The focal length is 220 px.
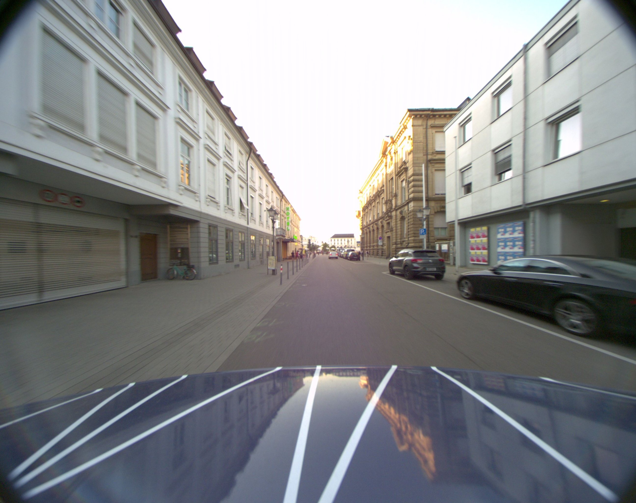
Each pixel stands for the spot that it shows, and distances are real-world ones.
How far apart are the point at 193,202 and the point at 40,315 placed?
23.8ft

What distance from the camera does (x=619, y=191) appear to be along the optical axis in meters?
7.81

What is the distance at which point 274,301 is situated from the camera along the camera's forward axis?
7488 mm

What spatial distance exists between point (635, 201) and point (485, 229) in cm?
619

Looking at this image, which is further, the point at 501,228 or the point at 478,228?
the point at 478,228

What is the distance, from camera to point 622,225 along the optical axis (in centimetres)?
1018

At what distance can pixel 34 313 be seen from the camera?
20.4 feet

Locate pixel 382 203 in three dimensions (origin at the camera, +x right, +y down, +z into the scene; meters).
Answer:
(11.28, -9.09, 40.03)

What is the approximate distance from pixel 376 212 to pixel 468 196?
28936 mm

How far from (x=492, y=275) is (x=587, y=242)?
31.2 ft

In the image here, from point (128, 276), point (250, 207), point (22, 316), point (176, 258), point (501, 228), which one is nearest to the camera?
point (22, 316)

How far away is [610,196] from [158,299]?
1750 centimetres

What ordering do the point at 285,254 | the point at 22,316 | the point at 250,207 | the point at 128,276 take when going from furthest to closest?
the point at 285,254 → the point at 250,207 → the point at 128,276 → the point at 22,316

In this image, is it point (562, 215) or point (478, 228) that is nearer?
point (562, 215)

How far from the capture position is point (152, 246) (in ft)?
38.9

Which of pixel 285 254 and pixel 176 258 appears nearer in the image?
pixel 176 258

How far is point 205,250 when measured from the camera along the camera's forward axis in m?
13.0

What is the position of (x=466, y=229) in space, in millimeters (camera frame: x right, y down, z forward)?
(11415, -1891, 17365)

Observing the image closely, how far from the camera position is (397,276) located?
546 inches

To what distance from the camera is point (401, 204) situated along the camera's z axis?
29.2 metres

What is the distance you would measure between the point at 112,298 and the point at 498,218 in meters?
20.2

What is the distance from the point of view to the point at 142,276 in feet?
36.5

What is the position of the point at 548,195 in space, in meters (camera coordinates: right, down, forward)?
(10.43, -2.67, 10.16)
